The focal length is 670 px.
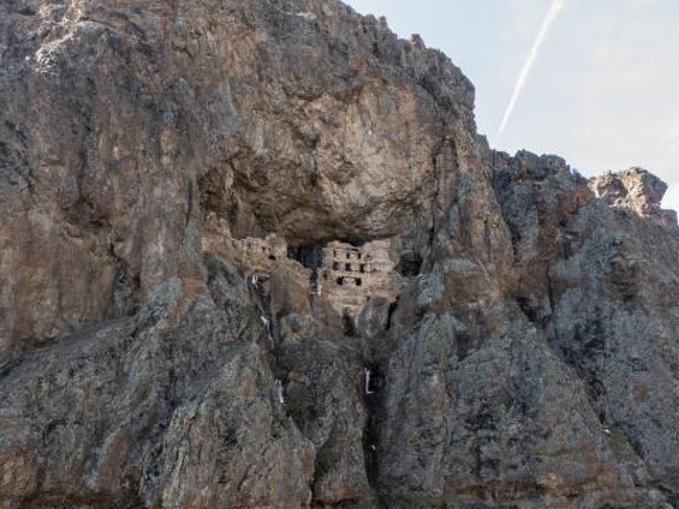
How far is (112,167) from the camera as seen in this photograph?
36959mm

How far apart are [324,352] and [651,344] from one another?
2065 cm

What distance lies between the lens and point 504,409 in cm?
3714

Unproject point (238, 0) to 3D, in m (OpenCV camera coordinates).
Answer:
(-7.05, -17.68, 46.24)

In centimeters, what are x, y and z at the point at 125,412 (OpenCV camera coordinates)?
(-975, 718, 3000)

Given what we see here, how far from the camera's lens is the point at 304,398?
36.3 m

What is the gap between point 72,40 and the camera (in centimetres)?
3948

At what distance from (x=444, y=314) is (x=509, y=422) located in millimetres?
8065

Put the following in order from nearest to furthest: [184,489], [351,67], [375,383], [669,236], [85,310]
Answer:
[184,489] < [85,310] < [375,383] < [351,67] < [669,236]

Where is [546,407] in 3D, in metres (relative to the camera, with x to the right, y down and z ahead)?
(11.19, 8.30, 36.64)

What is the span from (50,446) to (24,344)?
627 cm

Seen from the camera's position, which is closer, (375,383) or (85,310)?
(85,310)

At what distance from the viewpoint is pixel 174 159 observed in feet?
127

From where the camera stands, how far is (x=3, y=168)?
111 ft

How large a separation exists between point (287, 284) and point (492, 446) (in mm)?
15357

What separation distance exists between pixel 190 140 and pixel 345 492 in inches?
876

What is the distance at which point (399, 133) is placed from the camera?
49703 mm

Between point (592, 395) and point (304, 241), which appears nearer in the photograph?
point (592, 395)

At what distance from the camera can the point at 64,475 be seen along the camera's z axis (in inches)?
1094

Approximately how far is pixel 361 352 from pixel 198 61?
2182cm

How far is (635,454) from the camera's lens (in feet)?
125

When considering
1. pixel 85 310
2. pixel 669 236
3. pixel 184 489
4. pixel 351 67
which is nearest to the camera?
pixel 184 489
